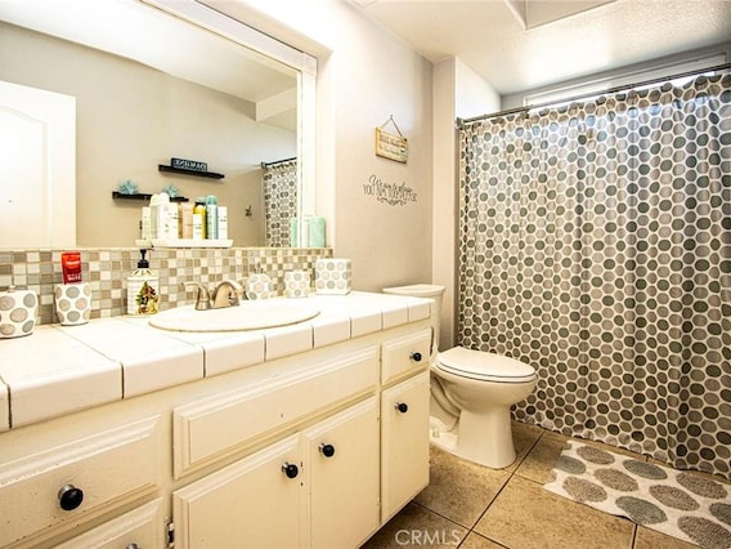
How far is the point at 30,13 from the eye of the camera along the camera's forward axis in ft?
3.47

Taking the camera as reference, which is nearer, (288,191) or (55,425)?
(55,425)

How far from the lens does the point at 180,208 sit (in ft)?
4.39

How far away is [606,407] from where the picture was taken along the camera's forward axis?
2.08 meters

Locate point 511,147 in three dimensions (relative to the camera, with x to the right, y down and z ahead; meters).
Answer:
(0.88, -0.77, 2.32)

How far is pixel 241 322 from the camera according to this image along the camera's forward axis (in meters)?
1.15

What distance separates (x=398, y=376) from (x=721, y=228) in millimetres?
1690

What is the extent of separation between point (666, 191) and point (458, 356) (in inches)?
51.5

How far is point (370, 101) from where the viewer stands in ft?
6.50

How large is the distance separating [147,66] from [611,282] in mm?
2330

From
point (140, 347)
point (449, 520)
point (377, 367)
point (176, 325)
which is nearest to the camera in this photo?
point (140, 347)

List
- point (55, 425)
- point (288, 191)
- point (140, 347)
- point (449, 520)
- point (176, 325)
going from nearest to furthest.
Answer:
point (55, 425) → point (140, 347) → point (176, 325) → point (449, 520) → point (288, 191)

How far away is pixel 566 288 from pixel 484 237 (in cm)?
55

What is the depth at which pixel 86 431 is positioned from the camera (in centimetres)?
62

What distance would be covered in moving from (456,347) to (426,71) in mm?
1764

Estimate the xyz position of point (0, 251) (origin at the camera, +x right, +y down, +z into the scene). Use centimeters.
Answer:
(-93, -6, 95)

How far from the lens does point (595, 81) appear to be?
9.00 feet

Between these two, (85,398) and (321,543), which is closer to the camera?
(85,398)

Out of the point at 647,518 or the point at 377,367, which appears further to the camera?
the point at 647,518

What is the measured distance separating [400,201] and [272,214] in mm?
852

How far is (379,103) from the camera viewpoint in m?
2.05

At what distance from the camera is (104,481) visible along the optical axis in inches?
24.8

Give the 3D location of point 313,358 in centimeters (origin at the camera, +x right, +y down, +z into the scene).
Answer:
(-14, 22, 101)
